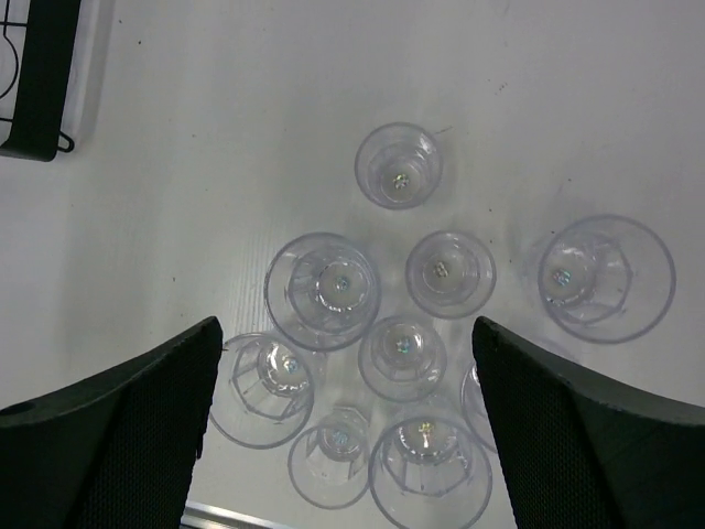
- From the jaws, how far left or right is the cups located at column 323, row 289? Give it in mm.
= left 22
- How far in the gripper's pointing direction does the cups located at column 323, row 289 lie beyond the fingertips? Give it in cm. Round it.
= 16
